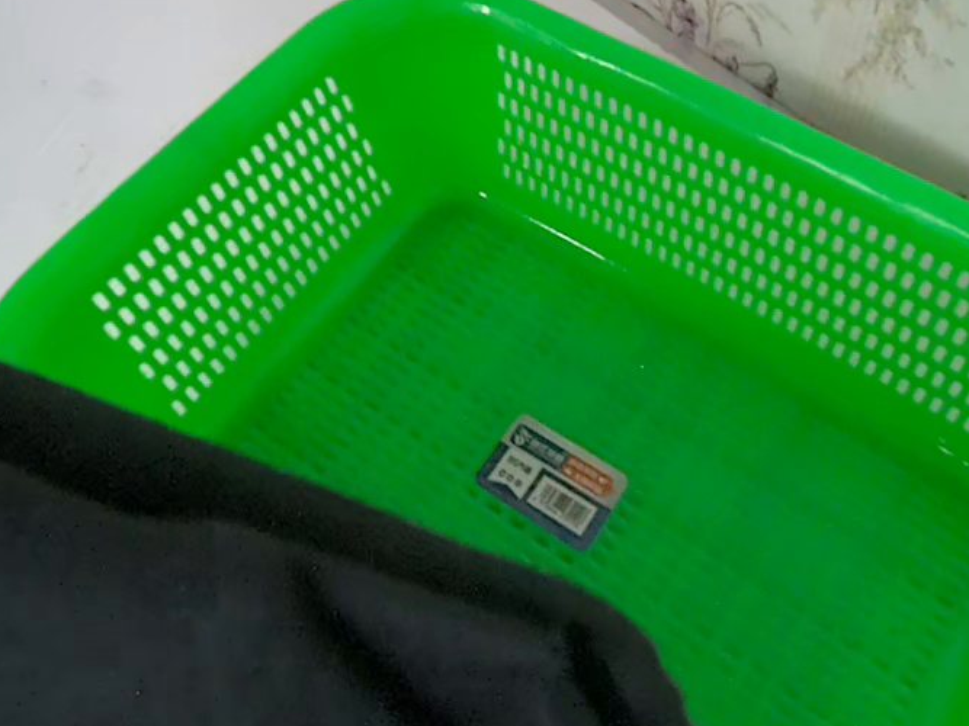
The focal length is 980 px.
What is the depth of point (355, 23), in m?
0.411
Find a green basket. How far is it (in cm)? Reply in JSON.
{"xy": [474, 225], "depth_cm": 46.7}
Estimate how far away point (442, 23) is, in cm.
41.9
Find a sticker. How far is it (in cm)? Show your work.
Location: (561, 485)
Endpoints: (501, 443), (607, 519)
Apparent size = √((607 − 501)² + (519 − 443)²) = 130 px
Real size ≈ 5.2 cm
Distance from the camera = focal length × real size / apparent size = 980 × 5.2 / 130 = 39.2 cm
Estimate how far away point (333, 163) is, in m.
0.423
